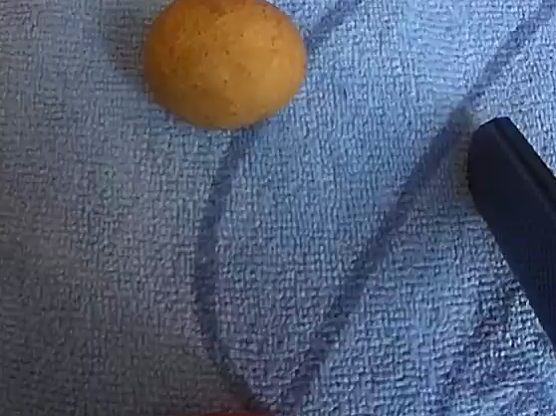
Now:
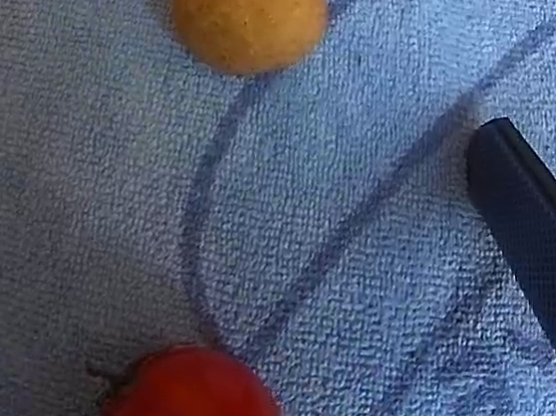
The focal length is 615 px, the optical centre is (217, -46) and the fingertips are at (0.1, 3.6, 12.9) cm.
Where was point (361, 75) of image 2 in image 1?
[348, 107]
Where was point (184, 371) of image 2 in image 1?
out of view
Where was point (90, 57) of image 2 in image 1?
[68, 134]
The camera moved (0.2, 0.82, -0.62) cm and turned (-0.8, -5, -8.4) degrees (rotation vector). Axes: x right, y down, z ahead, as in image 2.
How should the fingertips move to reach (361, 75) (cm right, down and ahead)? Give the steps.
In image 1: (348, 107)
Lens distortion: small
Corrected for the turn = (348, 107) rotated by (0.8, 5, 8.4) degrees = (381, 123)
Parallax in y = 123 − 75 = 48 px
Pixels from centre = 123 − (-46) = 169 px
Depth = (focal length × move down − pixels from centre × move ahead) ÷ parallax = (615 × 0.82 − 169 × (-0.62)) ÷ 48 = (504.3 − (-104.78)) ÷ 48 = 609.08 ÷ 48 = 12.7 cm
Right of the camera ≈ 3.1 cm
Down from the camera ≈ 2.6 cm
From the fingertips = (right, down, depth) − fingertips = (3.1, 2.6, 12.7) − (0.1, 3.6, 12.9) = (3.0, -1.0, -0.2) cm
Would closing now pinch that exact spot? maybe
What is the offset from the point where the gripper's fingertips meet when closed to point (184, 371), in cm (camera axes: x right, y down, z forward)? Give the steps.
In image 1: out of view, so can't triangulate
Depth ≈ 7.7 cm
Right of the camera ≈ -0.5 cm
Down from the camera ≈ 6.3 cm
From the fingertips = (right, down, depth) − fingertips = (-0.5, 6.3, 7.7) − (0.1, 3.6, 12.9) = (-0.6, 2.7, -5.2) cm
Would closing now pinch that exact spot? no
